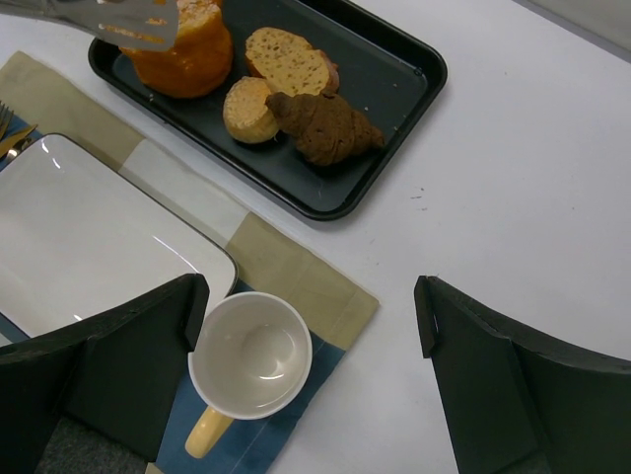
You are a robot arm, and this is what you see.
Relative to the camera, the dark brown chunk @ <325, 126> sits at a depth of 35.2 centimetres.
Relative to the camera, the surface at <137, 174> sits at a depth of 38.1 centimetres.
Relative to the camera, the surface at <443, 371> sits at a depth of 12.3 centimetres.
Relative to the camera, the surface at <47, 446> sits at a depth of 7.2 centimetres.
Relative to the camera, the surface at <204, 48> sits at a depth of 37.7 centimetres.
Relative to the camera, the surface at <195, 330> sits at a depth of 14.7 centimetres.
